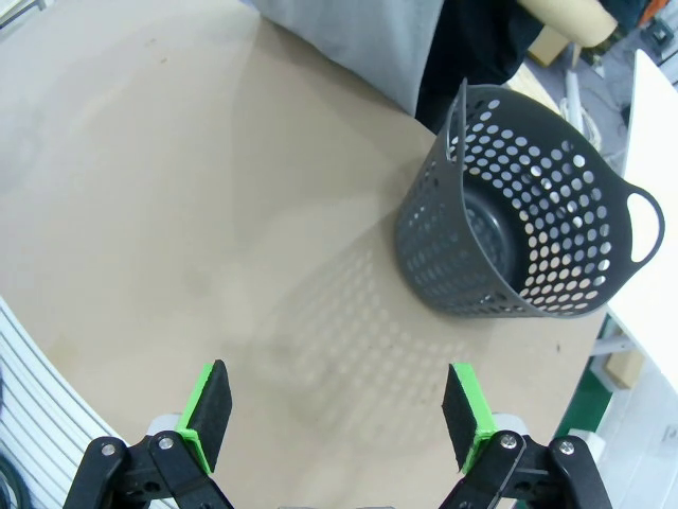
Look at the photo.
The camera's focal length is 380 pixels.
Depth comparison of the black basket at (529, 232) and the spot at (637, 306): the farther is the spot at (637, 306).
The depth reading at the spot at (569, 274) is 399 millimetres.
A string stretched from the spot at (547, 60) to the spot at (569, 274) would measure 2324 millimetres.
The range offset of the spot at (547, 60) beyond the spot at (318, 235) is 1506 millimetres.
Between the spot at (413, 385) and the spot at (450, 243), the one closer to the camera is the spot at (450, 243).
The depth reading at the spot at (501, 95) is 348 millimetres.
